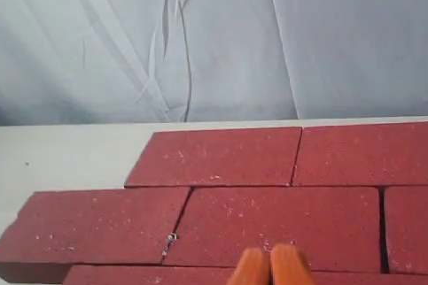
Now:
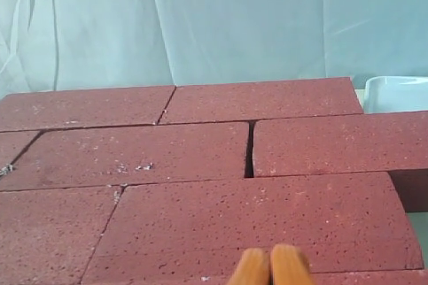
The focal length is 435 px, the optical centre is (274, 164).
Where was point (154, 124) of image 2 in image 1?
[288, 185]
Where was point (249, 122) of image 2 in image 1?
[379, 189]
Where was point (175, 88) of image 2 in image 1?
[301, 131]
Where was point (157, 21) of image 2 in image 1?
[280, 51]
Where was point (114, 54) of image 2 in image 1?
[240, 79]
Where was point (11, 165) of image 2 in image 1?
[175, 232]
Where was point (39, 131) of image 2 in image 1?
[189, 188]
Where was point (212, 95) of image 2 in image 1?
[338, 143]
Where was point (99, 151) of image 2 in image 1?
[244, 220]
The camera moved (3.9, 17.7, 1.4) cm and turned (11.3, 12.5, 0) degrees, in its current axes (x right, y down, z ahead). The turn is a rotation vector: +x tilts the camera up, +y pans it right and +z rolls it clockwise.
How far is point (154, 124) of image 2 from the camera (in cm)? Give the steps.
Match in image 1: (288, 185)
Lens distortion: small
Corrected for the turn = (288, 185) rotated by (-11.3, -12.5, 0) degrees = (191, 274)
Disparity in y = 274 − 124 = 150 px
Pixels from centre = 274 − 164 = 110 px
Depth = (focal length × move down − pixels from centre × move ahead) ÷ disparity = (435 × 17.7 − 110 × 1.4) ÷ 150 = (7699.5 − 154) ÷ 150 = 7545.5 ÷ 150 = 50.3 cm
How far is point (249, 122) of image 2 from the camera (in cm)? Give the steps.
Match in image 1: (379, 189)
Lens distortion: small
Corrected for the turn = (379, 189) rotated by (-11.3, -12.5, 0) degrees = (284, 276)
Disparity in y = 276 − 122 = 154 px
Pixels from centre = 276 − 164 = 112 px
Depth = (focal length × move down − pixels from centre × move ahead) ÷ disparity = (435 × 17.7 − 112 × 1.4) ÷ 154 = (7699.5 − 156.8) ÷ 154 = 7542.7 ÷ 154 = 49.0 cm
